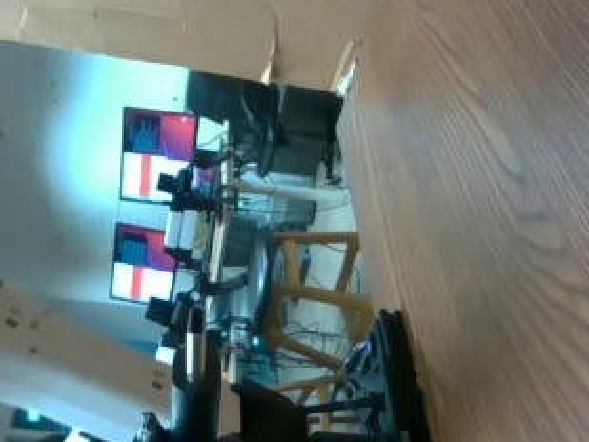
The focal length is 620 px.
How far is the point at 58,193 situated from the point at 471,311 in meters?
3.95

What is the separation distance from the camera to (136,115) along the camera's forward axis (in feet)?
11.61

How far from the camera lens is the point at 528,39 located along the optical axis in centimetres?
43.2

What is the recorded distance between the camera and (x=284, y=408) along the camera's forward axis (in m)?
0.46

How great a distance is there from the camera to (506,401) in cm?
39.3

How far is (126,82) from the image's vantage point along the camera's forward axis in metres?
3.70

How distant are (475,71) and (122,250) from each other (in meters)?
3.56

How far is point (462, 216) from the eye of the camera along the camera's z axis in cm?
48.6

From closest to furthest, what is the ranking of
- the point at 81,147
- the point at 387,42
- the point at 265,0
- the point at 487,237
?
the point at 487,237 → the point at 387,42 → the point at 265,0 → the point at 81,147

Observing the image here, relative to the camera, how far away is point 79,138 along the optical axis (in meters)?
3.84

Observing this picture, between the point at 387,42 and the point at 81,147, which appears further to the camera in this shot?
the point at 81,147

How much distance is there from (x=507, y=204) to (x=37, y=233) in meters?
4.18

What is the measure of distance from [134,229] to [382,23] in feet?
10.56

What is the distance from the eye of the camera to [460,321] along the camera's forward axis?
46.4 cm

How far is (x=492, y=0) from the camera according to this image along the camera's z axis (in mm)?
492

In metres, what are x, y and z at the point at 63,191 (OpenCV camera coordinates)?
(-1.551, -0.200, 3.997)

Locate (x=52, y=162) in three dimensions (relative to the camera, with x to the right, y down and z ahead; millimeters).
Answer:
(-1592, -385, 3903)

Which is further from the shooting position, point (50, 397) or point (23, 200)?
point (23, 200)

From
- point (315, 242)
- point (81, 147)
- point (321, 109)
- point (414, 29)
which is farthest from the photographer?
point (81, 147)

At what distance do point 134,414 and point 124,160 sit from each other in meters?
3.42

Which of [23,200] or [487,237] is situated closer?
[487,237]

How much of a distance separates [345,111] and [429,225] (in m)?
0.36

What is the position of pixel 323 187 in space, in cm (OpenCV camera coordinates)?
(13.3, -16.7, 318.7)
